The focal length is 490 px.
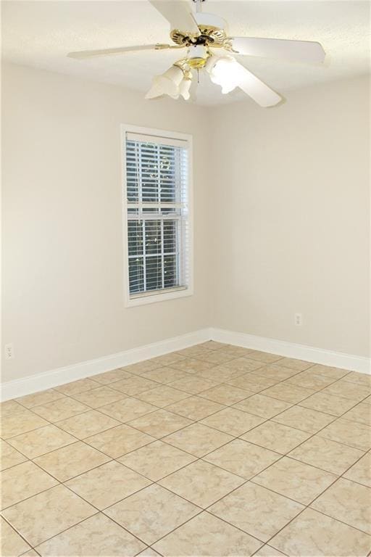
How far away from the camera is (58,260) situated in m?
3.90

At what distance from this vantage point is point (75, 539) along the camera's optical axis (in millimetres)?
2094

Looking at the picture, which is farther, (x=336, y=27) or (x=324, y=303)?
(x=324, y=303)

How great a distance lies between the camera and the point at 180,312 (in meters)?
4.98

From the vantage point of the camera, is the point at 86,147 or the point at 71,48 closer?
the point at 71,48

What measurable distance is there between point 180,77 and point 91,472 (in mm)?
2041

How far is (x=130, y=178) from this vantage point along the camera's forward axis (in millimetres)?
4410

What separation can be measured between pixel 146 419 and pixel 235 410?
0.62 m

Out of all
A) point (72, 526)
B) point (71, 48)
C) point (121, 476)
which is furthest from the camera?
point (71, 48)

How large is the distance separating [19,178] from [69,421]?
5.77 feet

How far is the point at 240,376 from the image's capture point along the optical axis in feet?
13.6

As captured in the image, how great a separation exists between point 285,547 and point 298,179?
125 inches

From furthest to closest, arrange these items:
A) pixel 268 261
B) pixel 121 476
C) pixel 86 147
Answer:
pixel 268 261 > pixel 86 147 > pixel 121 476

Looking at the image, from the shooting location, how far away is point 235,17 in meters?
2.69

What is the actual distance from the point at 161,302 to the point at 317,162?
190 centimetres

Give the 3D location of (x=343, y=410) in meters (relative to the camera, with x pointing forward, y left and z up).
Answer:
(3.39, -1.09, -0.90)

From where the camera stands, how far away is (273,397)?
12.0 ft

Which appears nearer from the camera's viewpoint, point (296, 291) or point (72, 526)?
point (72, 526)

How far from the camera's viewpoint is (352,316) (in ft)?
13.8

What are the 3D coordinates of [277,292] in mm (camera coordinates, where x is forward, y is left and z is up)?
(4699, -878, -134)

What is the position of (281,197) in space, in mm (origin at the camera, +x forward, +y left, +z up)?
(4578, -889, 748)

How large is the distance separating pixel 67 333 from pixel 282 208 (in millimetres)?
2233

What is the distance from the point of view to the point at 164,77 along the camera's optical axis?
7.36ft
